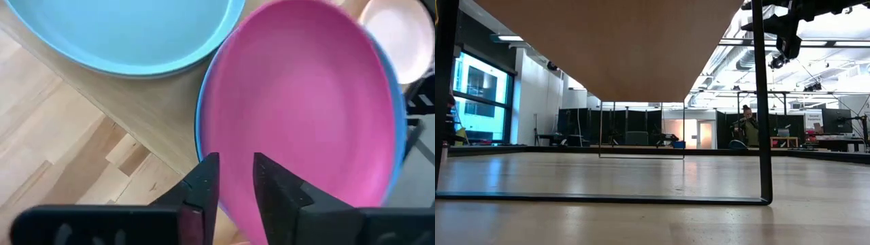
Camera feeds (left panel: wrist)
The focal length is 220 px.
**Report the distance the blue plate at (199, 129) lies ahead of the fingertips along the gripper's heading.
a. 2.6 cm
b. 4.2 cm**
b

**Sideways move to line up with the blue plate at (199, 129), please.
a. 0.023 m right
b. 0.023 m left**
b

